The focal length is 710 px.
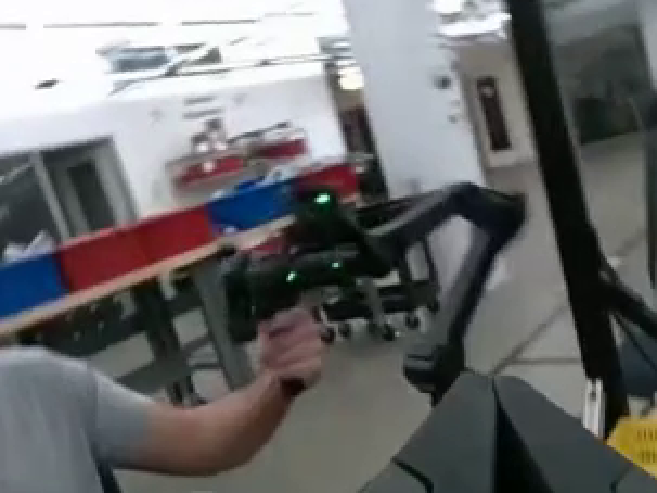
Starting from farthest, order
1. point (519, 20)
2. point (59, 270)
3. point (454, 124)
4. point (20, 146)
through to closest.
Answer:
point (20, 146) → point (454, 124) → point (59, 270) → point (519, 20)

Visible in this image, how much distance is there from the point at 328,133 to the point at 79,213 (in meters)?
1.884

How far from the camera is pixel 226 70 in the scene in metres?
5.452

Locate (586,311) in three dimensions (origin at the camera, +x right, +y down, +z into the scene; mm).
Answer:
(306, 77, 796)

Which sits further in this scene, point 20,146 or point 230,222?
point 20,146

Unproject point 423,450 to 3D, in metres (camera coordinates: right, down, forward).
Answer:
(0.011, 0.023, 0.076)

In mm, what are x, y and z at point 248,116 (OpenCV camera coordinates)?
(-572, -966, 5445)

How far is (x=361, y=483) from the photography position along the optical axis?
9.256 ft

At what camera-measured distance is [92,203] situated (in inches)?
198.78

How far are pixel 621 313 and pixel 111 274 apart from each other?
2.630 metres

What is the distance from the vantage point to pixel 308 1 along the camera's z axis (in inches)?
208.33

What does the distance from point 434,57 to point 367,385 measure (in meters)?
1.965

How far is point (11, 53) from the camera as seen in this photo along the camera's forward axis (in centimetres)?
485.3

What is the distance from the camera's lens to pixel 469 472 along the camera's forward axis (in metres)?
0.071

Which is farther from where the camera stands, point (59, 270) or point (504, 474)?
point (59, 270)

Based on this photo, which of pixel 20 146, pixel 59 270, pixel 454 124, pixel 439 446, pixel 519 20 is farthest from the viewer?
pixel 20 146

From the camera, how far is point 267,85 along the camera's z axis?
5503mm

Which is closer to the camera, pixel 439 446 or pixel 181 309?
pixel 439 446

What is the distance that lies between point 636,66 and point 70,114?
3.858m

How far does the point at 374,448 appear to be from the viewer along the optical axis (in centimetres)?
309.5

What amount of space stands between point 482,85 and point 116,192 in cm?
275.6

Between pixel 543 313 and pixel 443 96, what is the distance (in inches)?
56.04

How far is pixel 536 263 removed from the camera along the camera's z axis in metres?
4.882
